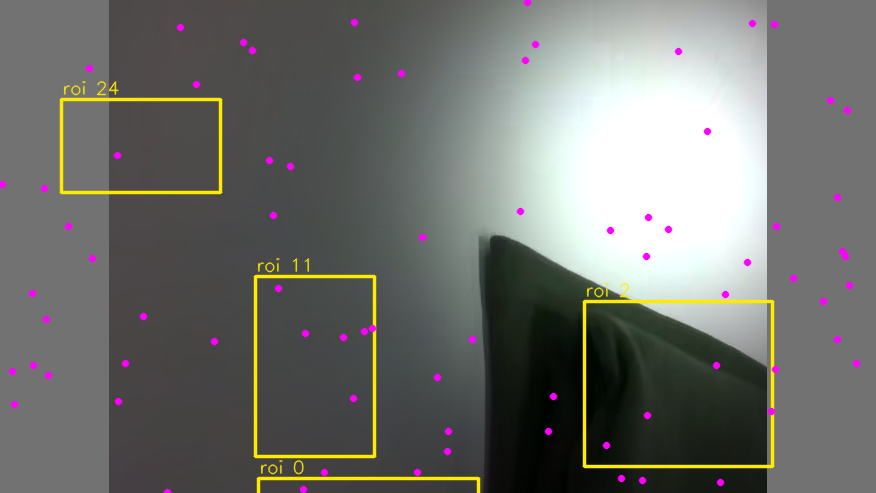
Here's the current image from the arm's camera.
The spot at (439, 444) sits 0.197 meters from the camera.
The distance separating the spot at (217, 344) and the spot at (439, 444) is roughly 0.070 meters.
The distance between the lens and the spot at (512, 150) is 0.267 meters.
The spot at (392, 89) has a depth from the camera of 0.232 meters.
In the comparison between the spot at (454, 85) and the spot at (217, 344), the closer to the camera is the spot at (217, 344).
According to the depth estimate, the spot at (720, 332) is 0.332 meters from the camera.
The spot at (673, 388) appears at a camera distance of 0.283 meters.
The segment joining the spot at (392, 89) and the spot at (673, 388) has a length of 0.164 meters.
